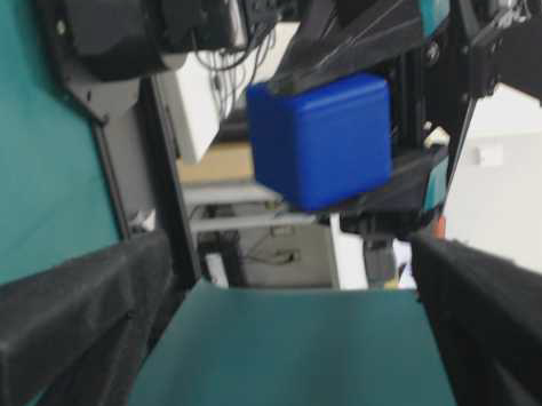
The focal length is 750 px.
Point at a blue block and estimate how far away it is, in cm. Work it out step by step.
Location: (319, 141)
Endpoints: (253, 150), (389, 137)
Apparent size = √((389 − 253)² + (150 − 137)²) = 137 px
Actual size ≈ 5.0 cm
Depth = focal length × actual size / apparent size = 750 × 5.0 / 137 = 27.4 cm
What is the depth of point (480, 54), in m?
0.325
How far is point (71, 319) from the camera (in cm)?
10.4
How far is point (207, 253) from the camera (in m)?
1.790
